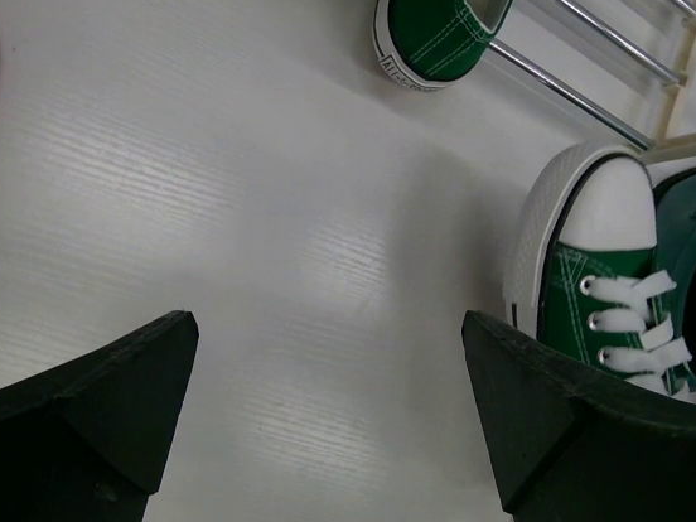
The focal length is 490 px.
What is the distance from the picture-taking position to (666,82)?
0.396 metres

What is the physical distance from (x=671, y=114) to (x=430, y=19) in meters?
0.245

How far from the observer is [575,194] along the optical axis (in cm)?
23.8

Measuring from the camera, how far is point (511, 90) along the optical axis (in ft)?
1.187

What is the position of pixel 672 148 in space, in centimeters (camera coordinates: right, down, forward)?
(23.8, -8.3, 35.9)

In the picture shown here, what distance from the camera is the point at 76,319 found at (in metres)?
0.275

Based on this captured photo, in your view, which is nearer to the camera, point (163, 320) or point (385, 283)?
point (163, 320)

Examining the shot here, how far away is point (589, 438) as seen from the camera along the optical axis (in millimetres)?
74

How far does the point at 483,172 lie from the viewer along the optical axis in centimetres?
35.7

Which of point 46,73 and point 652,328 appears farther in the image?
point 46,73

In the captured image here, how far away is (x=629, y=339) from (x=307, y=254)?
186 millimetres

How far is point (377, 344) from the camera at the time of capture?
1.098 ft

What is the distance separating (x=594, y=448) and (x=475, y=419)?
0.309m

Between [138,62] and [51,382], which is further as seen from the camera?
[138,62]

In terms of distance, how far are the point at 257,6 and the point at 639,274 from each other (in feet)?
0.861

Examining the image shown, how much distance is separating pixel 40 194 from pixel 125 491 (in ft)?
0.722

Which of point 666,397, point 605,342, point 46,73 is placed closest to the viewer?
point 666,397

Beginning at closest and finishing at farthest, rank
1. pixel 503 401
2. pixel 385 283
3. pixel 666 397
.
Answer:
pixel 666 397 → pixel 503 401 → pixel 385 283

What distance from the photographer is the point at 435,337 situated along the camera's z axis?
13.74 inches

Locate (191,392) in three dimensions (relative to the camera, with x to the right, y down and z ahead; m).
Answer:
(-0.095, 0.080, 0.296)

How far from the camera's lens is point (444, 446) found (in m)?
0.355

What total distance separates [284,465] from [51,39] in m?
0.284

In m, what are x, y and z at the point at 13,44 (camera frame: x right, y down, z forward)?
(-0.178, -0.115, 0.261)
